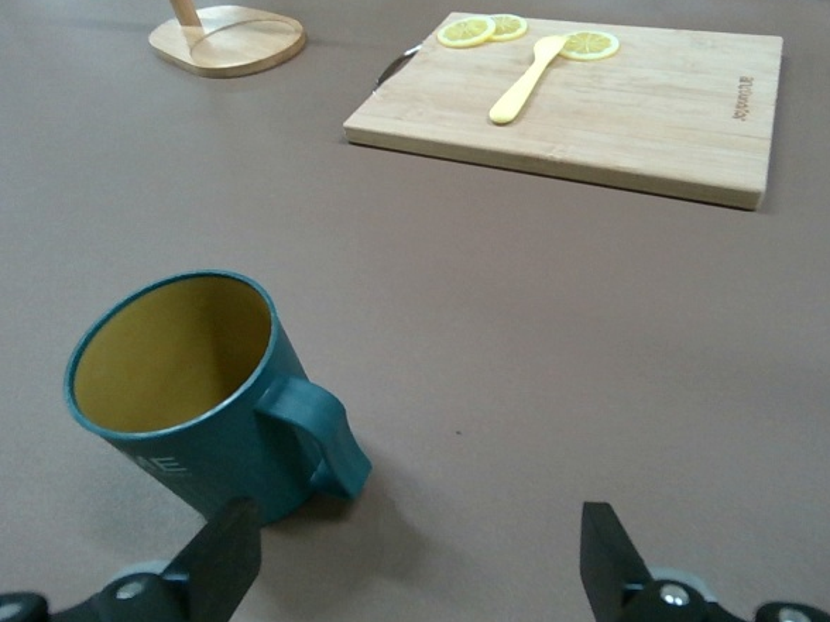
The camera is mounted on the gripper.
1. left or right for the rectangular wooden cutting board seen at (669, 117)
right
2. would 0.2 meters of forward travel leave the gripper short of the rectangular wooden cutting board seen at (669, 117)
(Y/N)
Y.
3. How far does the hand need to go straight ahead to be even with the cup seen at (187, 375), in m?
0.102
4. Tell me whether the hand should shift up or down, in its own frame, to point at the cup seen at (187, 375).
up
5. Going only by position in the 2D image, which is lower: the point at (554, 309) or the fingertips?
The fingertips.
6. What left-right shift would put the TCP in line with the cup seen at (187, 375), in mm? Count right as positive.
-120
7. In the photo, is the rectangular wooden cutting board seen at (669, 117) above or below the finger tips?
Above.
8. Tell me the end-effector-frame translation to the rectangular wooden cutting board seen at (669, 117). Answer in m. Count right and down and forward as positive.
[0.177, -0.201, 0.281]
